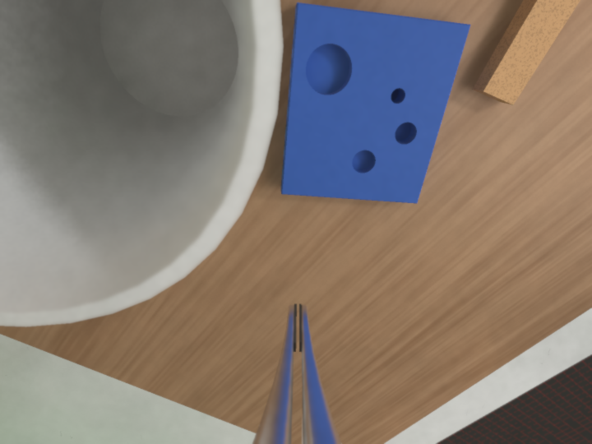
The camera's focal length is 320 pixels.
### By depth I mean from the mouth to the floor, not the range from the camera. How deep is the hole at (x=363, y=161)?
~0.005 m.

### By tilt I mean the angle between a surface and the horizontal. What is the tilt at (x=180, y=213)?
~83°.

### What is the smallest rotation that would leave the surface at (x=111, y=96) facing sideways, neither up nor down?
~7°.

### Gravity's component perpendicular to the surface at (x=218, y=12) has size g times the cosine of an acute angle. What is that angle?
~0°.

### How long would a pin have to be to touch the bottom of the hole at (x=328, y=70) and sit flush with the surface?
~0.006 m.

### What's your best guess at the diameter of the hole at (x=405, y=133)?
~0.010 m.

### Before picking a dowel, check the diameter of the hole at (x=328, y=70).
~0.019 m.

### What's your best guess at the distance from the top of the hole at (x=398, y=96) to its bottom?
~0.009 m.

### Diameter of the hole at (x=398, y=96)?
~0.006 m.

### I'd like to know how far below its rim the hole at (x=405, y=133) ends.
~0.007 m.

